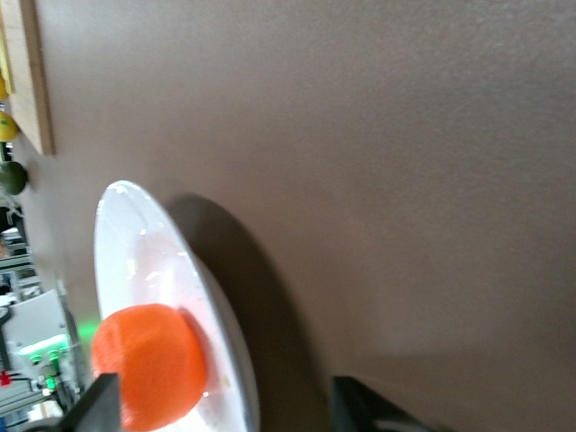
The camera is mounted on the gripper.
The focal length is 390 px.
If this photo were flipped horizontally, which side would the plate at (145, 262) be on, right or left?
right
Would the plate at (145, 262) be cut away before the middle if you cropped the photo bit by bit from its left side?
yes
To extend this photo's scene beyond the orange at (145, 343), continuing away from the gripper, should I add canvas on the right or left edge?
left
Does the right side of the frame lie nearer to the orange at (145, 343) than the left side does?
no
